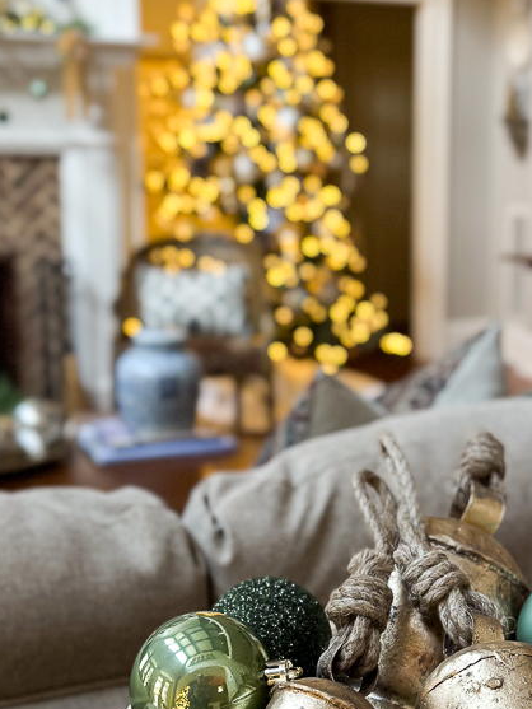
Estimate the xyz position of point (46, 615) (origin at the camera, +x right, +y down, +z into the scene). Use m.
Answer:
(-0.16, 0.19, 0.77)

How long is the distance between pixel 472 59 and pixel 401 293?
1.65 metres

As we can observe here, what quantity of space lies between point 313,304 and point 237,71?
1.12m

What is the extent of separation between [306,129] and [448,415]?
4.00 metres

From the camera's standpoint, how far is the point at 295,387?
5383 mm

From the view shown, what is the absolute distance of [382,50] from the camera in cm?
696

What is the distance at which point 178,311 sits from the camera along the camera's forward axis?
4.19 metres

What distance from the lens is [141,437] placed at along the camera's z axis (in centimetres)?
277

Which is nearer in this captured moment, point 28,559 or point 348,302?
point 28,559

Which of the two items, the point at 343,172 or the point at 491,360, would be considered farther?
the point at 343,172

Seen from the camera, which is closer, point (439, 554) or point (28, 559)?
point (439, 554)

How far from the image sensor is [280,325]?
4963 mm

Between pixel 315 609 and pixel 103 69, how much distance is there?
409 cm

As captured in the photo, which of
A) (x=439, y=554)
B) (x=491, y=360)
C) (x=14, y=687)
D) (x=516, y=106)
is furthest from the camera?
(x=516, y=106)

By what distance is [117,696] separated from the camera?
2.62 feet

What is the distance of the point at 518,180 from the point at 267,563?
5529 millimetres

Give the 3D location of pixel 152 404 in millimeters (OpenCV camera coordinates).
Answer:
(-294, 129, 2772)

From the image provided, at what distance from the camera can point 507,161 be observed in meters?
6.14

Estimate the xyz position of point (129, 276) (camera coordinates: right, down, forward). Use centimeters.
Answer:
(-54, -31, 425)

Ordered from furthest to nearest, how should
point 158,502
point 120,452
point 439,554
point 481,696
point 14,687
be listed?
1. point 120,452
2. point 158,502
3. point 14,687
4. point 439,554
5. point 481,696

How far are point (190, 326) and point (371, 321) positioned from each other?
4.32 ft

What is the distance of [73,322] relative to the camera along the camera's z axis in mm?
4489

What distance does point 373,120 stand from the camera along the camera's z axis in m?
6.98
